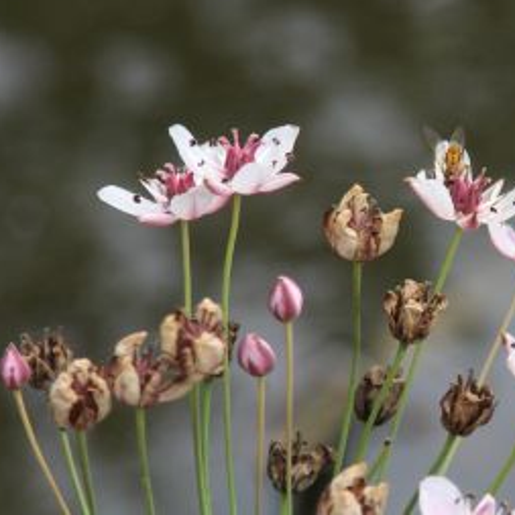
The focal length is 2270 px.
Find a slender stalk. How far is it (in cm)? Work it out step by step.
Pixel: (353, 363)
Endpoints: (338, 471), (359, 261)
Apparent size = sqrt((359 - 338)**2 + (471 - 261)**2) = 211 px
True size ~ 4.0 cm
Depth = focal length * true size / apparent size = 2270 * 4.0 / 211 = 43.0 cm
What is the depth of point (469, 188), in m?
0.435
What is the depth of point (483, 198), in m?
0.438
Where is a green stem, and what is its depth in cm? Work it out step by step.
Pixel: (416, 361)
Endpoints: (377, 475), (459, 229)
Apparent size = sqrt((459 - 377)**2 + (475 - 229)**2) = 259 px
True size ~ 4.9 cm
Depth = focal length * true size / apparent size = 2270 * 4.9 / 259 = 42.9 cm
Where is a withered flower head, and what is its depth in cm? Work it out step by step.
Pixel: (143, 375)
Endpoints: (112, 355), (180, 397)
Apparent size = sqrt((180 - 112)**2 + (397 - 355)**2) = 80 px
True size ~ 1.4 cm
Depth = focal length * true size / apparent size = 2270 * 1.4 / 80 = 39.7 cm
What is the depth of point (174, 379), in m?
0.401
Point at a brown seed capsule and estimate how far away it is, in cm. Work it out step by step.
Pixel: (361, 226)
Endpoints: (324, 218), (397, 233)
Apparent size = sqrt((397 - 324)**2 + (233 - 218)**2) = 75 px
True size ~ 1.4 cm
Depth = focal length * true size / apparent size = 2270 * 1.4 / 75 = 42.4 cm
